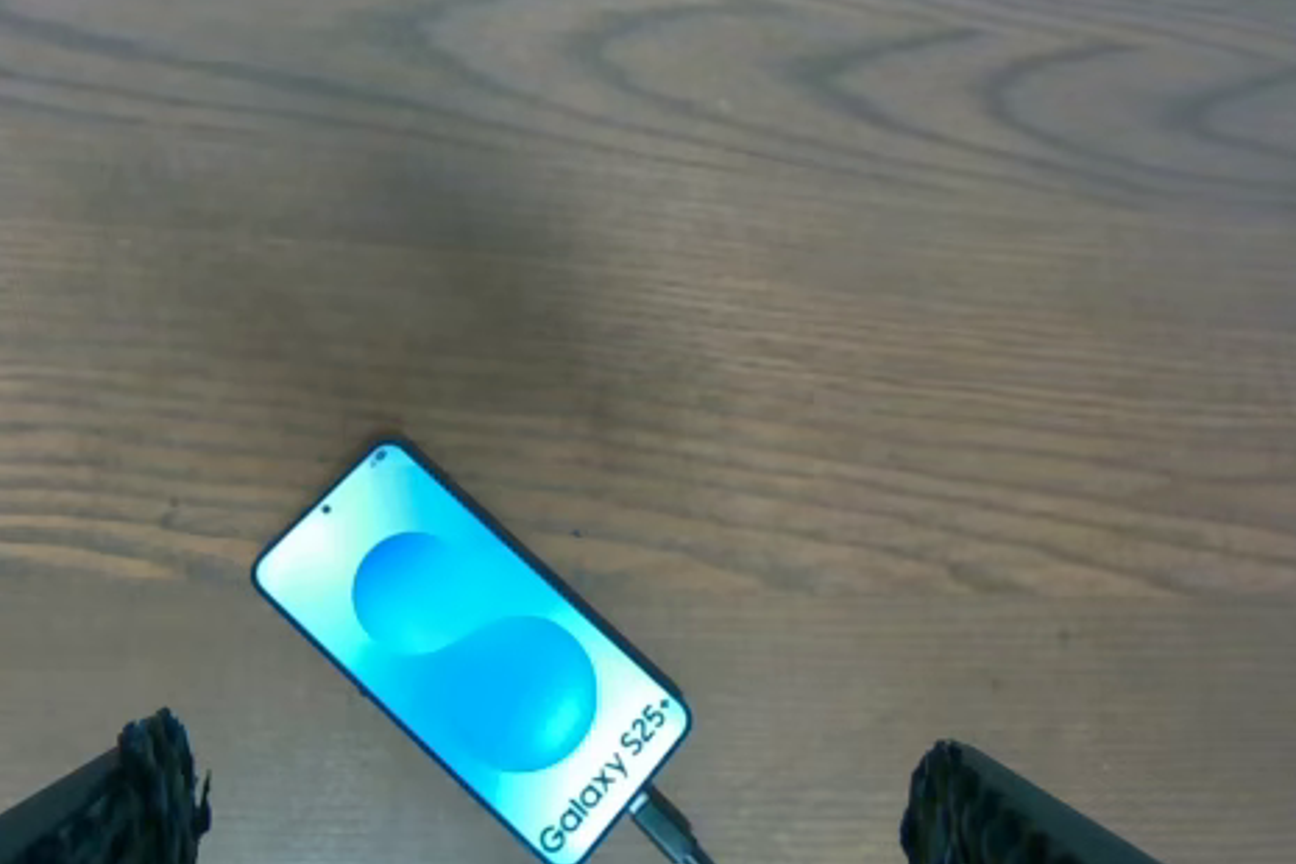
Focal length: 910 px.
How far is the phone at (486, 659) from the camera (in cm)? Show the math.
Real size ≈ 15.5 cm
Opposite edges: (319, 502), (633, 798)
Size in the image = sqrt((633 - 319)^2 + (798 - 502)^2) = 432 px
Distance = focal length * real size / size in the image = 910 * 15.5 / 432 = 32.7 cm
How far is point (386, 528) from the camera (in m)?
0.333
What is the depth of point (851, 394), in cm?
38.6
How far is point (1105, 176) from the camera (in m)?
0.440
